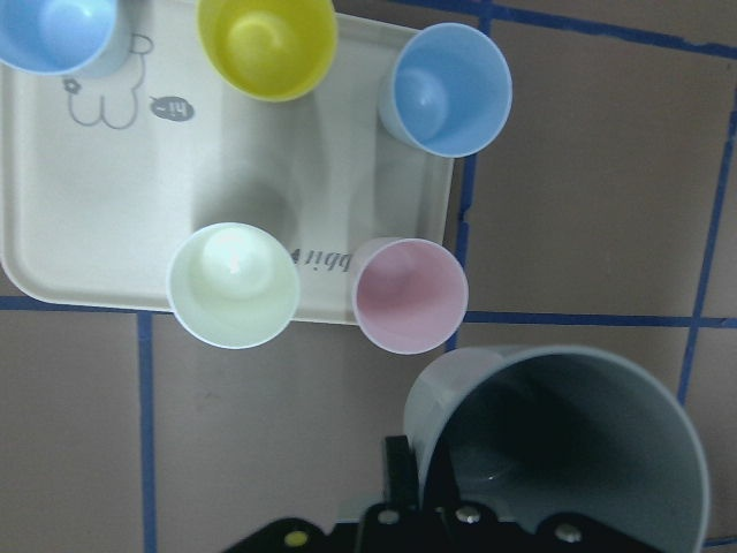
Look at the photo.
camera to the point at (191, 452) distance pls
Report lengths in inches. 16.7
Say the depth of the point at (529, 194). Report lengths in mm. 438
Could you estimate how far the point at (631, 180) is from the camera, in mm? 455
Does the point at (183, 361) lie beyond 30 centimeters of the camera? Yes.
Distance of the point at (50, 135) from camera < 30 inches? Yes.
